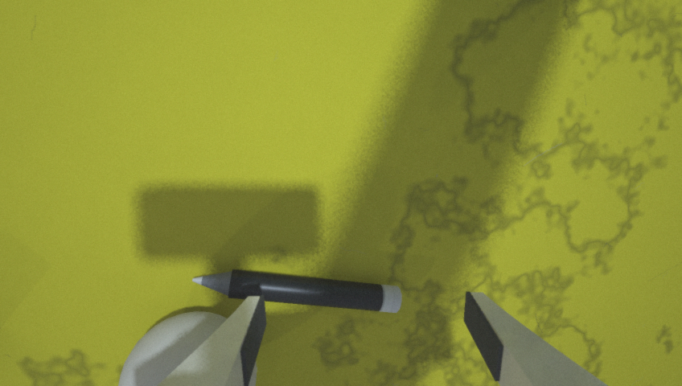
Q1. How much lateral travel brings the tool tip in line with the marker (cm)?
A1. Best guess: 3.1 centimetres to the left.

Q2. How far away is the ball from the hand's fingertips (cm)?
A2. roughly 9.3 centimetres

Q3. How far is the point at (158, 322) laterally from where the fingertips are (cm)?
A3. 11.8 centimetres to the left.

